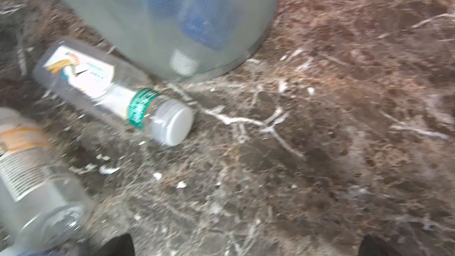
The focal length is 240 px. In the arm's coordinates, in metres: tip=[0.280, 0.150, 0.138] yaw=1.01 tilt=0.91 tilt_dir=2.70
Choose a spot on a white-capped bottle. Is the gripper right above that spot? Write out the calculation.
White-capped bottle: at (97, 81)
Spot straight below the gripper: (263, 239)
Error right in the image ≈ -0.146 m
Error up in the image ≈ 0.128 m
Image right, in the arm's axes = (cos(yaw), sin(yaw)) = (cos(1.01), sin(1.01)) = (0.532, 0.847)
Image up, in the arm's axes = (-sin(yaw), cos(yaw)) = (-0.847, 0.532)
Move = error right * image right + error up * image up = -0.146 * (0.532, 0.847) + 0.128 * (-0.847, 0.532) = (-0.186, -0.056) m
New position = tip + move = (0.280, 0.150) + (-0.186, -0.056) = (0.094, 0.094) m
Distance to move = sqrt((-0.186)^2 + (-0.056)^2) = 0.194 m
Lined up (within 0.02 m)? 0.194 >= 0.02, so no
